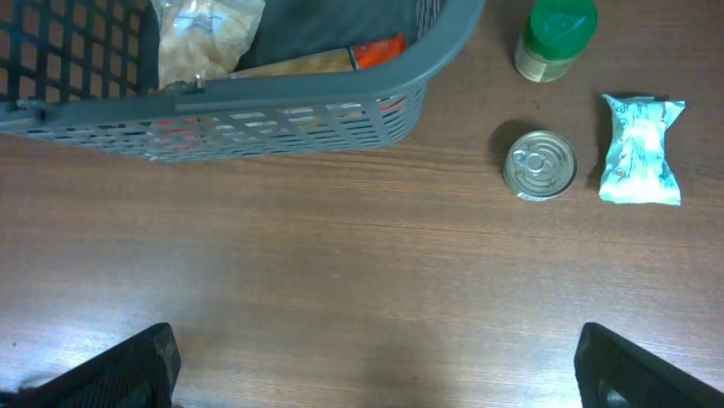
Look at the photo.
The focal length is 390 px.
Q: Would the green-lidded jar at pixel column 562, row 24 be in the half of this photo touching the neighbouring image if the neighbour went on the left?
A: No
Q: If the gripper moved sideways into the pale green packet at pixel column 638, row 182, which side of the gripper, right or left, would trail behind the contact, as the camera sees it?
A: Left
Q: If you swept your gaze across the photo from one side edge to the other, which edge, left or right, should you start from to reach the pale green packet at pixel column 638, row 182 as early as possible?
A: Right
